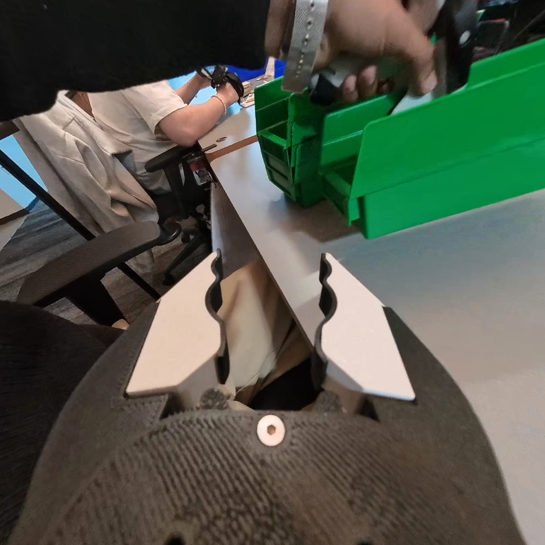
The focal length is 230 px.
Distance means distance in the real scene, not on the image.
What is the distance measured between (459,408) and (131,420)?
0.081m

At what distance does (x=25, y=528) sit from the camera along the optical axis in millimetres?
40

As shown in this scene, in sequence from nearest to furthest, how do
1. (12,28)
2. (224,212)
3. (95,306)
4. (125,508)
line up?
(125,508) < (12,28) < (95,306) < (224,212)

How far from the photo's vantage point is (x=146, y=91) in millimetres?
646

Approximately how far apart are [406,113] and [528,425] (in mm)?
222

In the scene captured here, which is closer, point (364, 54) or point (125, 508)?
point (125, 508)

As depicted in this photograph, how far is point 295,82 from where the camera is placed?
221 mm

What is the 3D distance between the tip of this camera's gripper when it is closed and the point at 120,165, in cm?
86.8

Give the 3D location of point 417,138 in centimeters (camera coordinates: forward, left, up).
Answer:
(16.3, -10.3, 9.5)

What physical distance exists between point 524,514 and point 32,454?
31.2 centimetres

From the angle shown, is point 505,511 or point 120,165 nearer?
point 505,511

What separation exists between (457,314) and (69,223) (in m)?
0.907

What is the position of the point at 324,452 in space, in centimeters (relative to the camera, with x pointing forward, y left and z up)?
(4.7, -1.1, -3.7)

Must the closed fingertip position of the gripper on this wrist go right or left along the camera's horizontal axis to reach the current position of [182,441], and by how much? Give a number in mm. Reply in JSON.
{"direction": "left", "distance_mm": 19}

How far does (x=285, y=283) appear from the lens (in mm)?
280

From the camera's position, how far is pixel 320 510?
0.130 feet

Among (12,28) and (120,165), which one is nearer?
(12,28)

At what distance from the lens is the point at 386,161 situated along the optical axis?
0.569 feet

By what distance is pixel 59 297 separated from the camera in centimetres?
35.8

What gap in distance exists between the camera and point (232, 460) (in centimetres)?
4.5

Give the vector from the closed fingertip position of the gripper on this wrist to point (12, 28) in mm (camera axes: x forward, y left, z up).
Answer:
(11, 186, 160)

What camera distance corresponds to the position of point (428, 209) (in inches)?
8.29

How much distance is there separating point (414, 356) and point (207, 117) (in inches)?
34.34

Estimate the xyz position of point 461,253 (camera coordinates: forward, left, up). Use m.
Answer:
(0.248, -0.205, 0.021)

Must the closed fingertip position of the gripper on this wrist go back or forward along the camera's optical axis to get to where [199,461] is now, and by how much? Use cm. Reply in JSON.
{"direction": "back", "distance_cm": 10.7}

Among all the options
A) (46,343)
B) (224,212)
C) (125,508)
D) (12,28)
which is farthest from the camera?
(224,212)

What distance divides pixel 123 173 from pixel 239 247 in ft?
1.503
